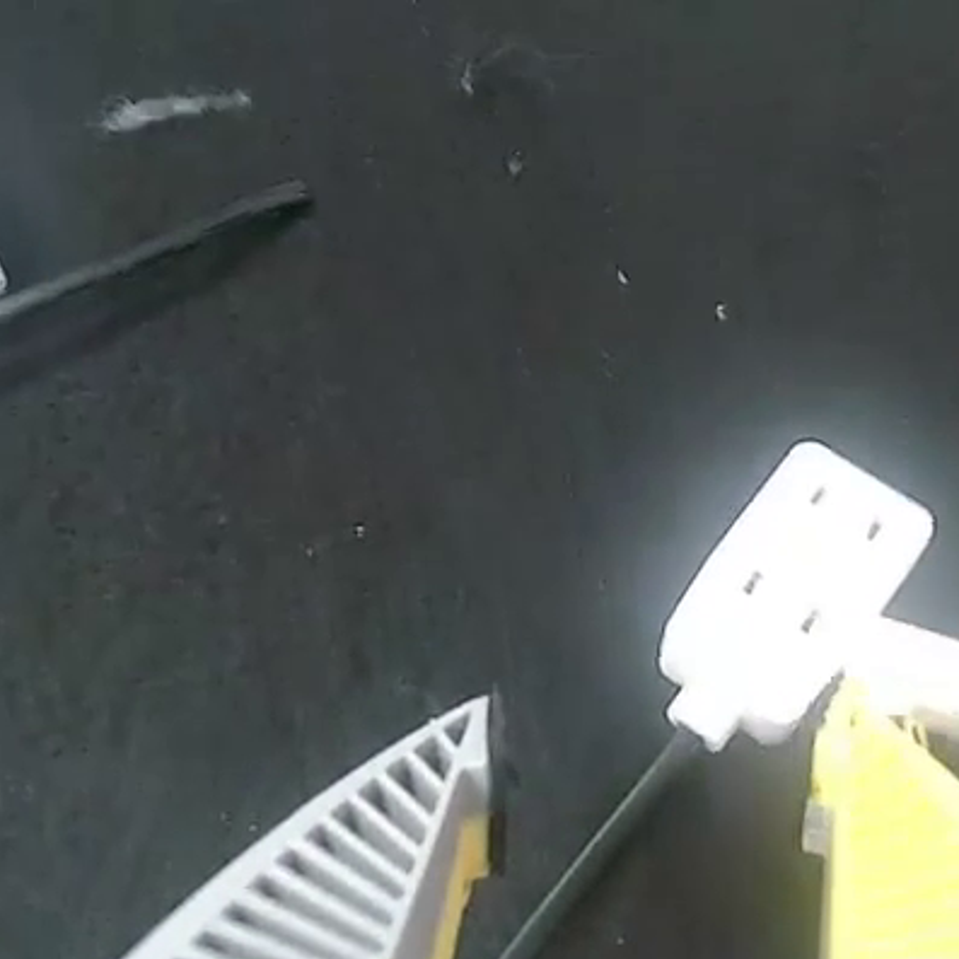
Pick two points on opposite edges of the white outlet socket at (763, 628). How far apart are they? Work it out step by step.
Physical size ≈ 5.8 cm
Edge pixels: (693, 732), (870, 473)
Apparent size = √((870 − 693)² + (732 − 473)²) = 314 px
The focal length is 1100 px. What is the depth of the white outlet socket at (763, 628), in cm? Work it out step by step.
Distance = focal length × physical size / apparent size = 1100 × 5.8 / 314 = 20.3 cm
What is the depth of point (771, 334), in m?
0.240
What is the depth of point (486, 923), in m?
0.184
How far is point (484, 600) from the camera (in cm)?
21.0
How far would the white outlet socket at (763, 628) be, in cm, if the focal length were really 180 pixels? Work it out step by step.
Distance = focal length × physical size / apparent size = 180 × 5.8 / 314 = 3.3 cm
